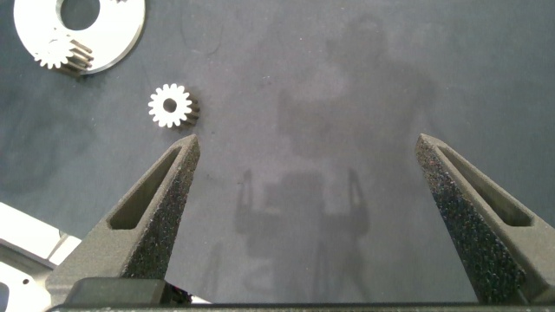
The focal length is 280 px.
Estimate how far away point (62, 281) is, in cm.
6.4
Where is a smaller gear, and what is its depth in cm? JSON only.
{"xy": [174, 108], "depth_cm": 28.0}
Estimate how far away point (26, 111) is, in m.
0.304
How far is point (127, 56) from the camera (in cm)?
30.0
